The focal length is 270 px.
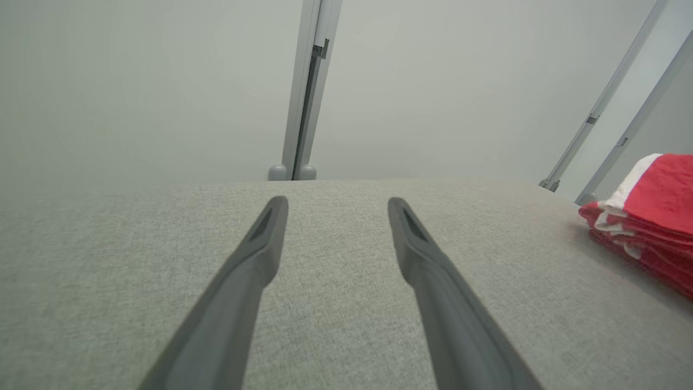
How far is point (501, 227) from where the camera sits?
0.953ft

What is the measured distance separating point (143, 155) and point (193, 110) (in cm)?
12.0

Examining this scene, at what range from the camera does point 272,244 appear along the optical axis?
8.3 centimetres

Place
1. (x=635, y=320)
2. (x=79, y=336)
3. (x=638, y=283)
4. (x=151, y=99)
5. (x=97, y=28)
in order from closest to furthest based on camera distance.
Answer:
(x=79, y=336)
(x=635, y=320)
(x=638, y=283)
(x=97, y=28)
(x=151, y=99)

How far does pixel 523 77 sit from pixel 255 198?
805mm

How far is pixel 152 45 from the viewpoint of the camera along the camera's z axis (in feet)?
1.255

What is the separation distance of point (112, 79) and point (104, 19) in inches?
3.18

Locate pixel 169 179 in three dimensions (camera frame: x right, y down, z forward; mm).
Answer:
(-333, -14, 492)

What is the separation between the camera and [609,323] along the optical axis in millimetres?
192

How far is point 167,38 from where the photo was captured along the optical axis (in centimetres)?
38.5

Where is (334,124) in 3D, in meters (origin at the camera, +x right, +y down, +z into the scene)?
(-0.026, -0.134, 0.576)

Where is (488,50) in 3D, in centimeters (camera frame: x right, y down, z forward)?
(34.1, -32.6, 62.7)

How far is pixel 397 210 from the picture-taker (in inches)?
3.67

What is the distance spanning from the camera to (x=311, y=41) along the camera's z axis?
47.6 centimetres

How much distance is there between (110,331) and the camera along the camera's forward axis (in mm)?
117

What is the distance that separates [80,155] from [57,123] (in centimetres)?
5.8

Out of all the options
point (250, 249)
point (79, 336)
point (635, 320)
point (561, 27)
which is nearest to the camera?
point (250, 249)

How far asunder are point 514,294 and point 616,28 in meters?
1.065

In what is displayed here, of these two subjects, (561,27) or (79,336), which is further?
(561,27)

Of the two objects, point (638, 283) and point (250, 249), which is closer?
point (250, 249)

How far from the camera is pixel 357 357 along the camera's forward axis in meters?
0.132

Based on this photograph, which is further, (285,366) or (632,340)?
(632,340)

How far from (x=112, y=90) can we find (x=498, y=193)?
1.986 ft
